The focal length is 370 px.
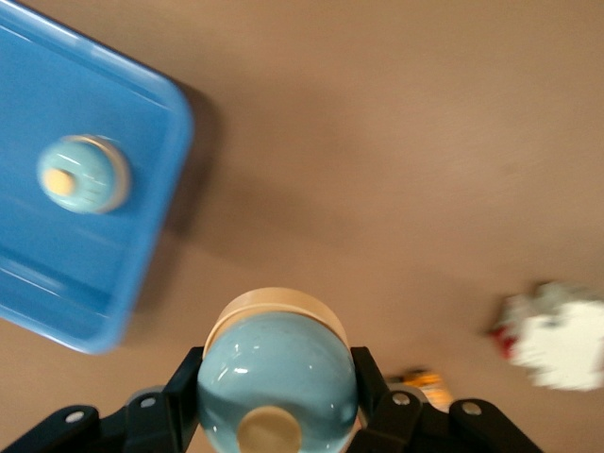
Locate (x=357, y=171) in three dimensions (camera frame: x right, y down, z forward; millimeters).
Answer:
(43, -46, 296)

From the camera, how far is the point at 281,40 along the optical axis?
27.3cm

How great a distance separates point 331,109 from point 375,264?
13.5 cm

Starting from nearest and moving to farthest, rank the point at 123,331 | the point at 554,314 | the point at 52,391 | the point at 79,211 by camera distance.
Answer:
the point at 554,314 < the point at 79,211 < the point at 123,331 < the point at 52,391

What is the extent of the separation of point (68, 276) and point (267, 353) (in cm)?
31.8

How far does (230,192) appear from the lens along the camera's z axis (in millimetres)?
312

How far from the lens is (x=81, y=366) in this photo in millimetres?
385

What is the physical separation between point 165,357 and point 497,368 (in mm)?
322

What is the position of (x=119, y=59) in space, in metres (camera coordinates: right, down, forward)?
(-0.131, -0.119, 0.257)

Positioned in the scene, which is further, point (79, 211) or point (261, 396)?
point (79, 211)

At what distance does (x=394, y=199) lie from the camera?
0.299 meters

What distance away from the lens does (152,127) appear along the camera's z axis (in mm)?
300

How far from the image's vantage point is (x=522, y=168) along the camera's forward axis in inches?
11.09

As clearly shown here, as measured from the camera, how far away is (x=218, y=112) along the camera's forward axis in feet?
0.962

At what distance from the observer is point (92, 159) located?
0.282 meters

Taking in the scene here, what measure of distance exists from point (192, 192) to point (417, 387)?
0.264 meters

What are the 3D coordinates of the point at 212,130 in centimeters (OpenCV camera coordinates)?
(-7.5, -8.0, 29.8)

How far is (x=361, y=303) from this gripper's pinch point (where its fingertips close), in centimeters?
17.8

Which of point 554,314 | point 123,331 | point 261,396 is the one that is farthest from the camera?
point 123,331

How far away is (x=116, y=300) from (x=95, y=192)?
0.096m

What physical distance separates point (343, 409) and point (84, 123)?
0.308 m

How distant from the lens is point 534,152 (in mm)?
277

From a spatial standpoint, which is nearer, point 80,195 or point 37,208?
point 80,195

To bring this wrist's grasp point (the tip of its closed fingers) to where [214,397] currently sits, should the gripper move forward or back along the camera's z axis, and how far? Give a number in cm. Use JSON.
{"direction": "back", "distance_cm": 4.4}

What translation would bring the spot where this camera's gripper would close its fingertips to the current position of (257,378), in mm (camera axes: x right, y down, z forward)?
(-4, -11, -47)

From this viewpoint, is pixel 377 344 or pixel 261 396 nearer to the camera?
pixel 261 396

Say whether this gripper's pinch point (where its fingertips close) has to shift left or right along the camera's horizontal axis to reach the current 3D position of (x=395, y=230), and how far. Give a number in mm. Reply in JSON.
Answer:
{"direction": "right", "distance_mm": 88}
